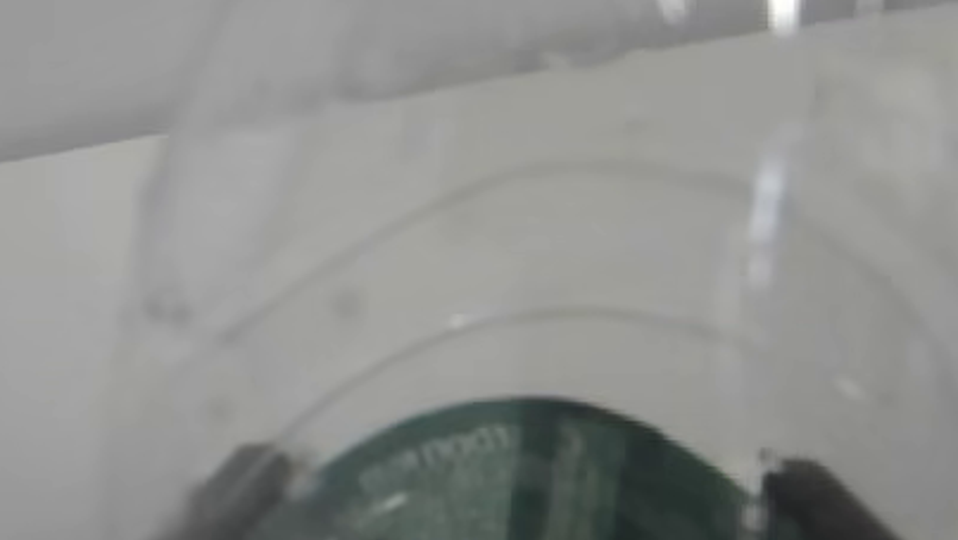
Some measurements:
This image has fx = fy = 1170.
left or right for the bottle at pixel (x=559, y=143)
Tell me briefly. Answer: Confirmed: right.
How far must the jaws travel forward to reach the level of the bottle at pixel (x=559, y=143)? Roughly is fine. Tell me briefly. Answer: About 220 mm.
